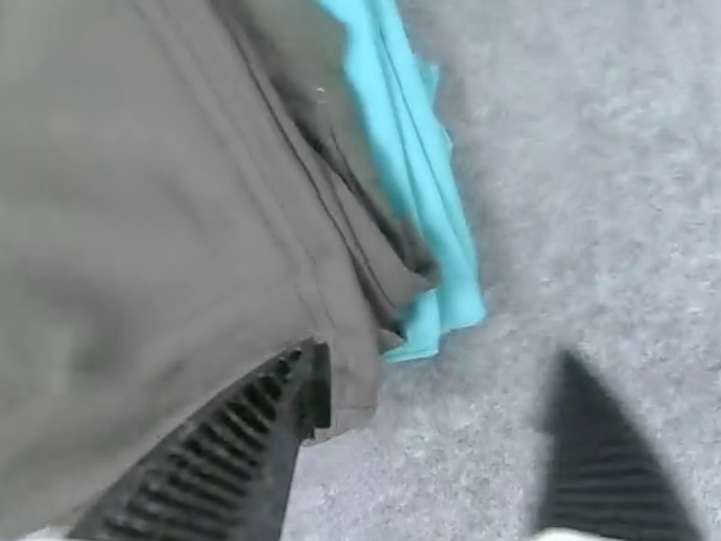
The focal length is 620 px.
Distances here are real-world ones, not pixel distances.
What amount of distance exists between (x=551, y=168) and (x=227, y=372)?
127 mm

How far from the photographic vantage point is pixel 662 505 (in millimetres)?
84

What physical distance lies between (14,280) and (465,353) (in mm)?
146

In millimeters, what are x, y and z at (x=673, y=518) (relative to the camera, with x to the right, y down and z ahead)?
(41, 33, 82)

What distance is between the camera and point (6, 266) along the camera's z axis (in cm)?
18.3

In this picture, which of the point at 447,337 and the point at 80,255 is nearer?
the point at 80,255

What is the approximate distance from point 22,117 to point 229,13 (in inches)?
2.61

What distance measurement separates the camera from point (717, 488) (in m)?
0.231

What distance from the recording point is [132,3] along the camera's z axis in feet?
0.565

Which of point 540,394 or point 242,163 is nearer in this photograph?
point 242,163

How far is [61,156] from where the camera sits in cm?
18.1

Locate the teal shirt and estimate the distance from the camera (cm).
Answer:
[414,145], 18.8 cm

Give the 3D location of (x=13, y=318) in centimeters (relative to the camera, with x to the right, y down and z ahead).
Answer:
(-10.1, 1.4, 18.4)

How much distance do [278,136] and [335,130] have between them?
0.017m

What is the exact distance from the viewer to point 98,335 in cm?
18.3

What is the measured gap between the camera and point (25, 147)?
0.596 ft

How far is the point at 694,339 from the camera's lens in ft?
0.732
